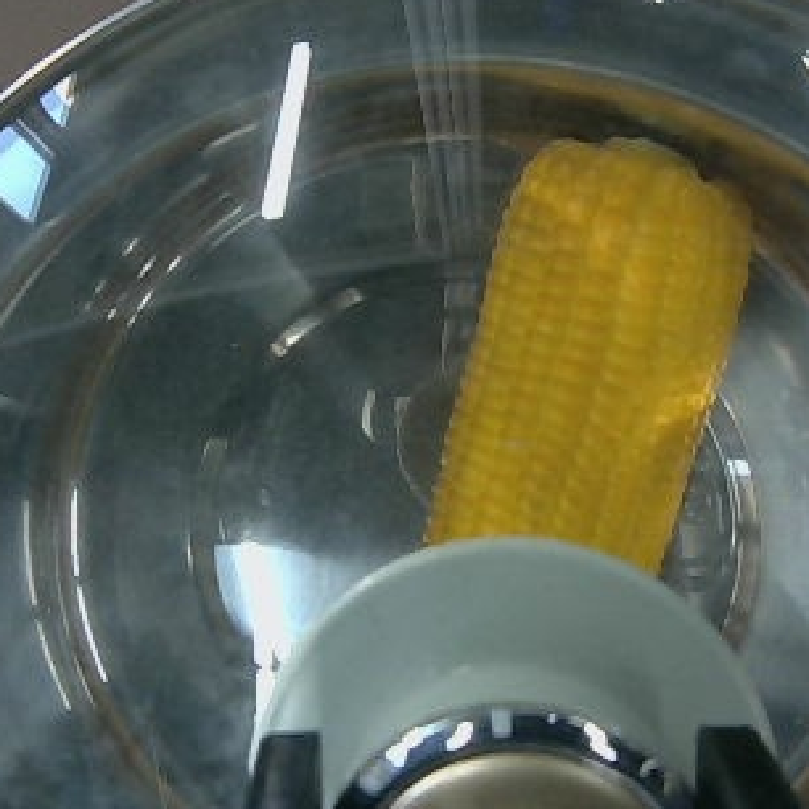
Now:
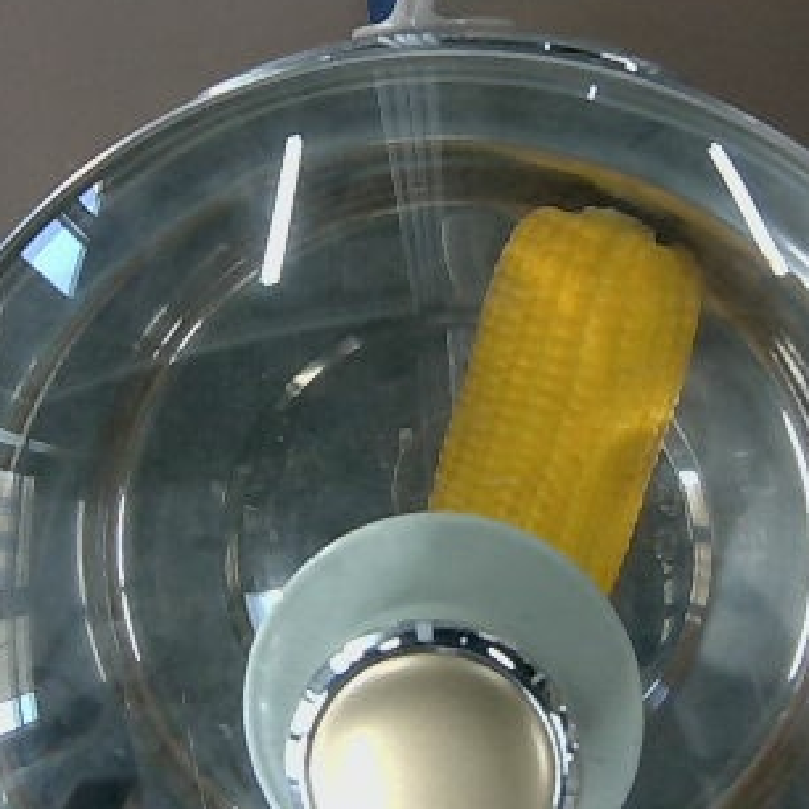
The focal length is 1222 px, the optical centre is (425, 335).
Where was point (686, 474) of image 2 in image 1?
[731, 455]
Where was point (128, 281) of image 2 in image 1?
[93, 211]
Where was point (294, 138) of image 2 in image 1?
[301, 40]
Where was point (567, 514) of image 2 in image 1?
[605, 502]
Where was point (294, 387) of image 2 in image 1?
[281, 346]
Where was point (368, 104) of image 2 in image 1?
out of view
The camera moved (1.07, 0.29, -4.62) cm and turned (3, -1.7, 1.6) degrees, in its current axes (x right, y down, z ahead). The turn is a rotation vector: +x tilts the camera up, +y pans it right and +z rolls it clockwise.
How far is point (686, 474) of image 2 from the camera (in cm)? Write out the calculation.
In image 1: (731, 455)
Lens distortion: small
With the camera's turn undone = (731, 455) rotated by (-3, 1.7, -1.6) degrees = (776, 512)
Parallax in x = 776 - 686 = 90 px
Pixels from centre = 776 - 425 = 351 px
Depth = (focal length × move right - pixels from centre × move ahead) / parallax = (1222 × 1.07 - 351 × (-4.62)) / 90 = (1307.54 - (-1621.62)) / 90 = 2929.16 / 90 = 32.5 cm
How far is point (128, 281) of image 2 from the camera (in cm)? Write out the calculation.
In image 1: (93, 211)
Lens distortion: small
With the camera's turn undone = (93, 211) rotated by (-3, 1.7, -1.6) degrees = (130, 285)
Parallax in y = 285 - 281 = 4 px, too small to triangulate
Estimated depth ≈ 26.0 cm
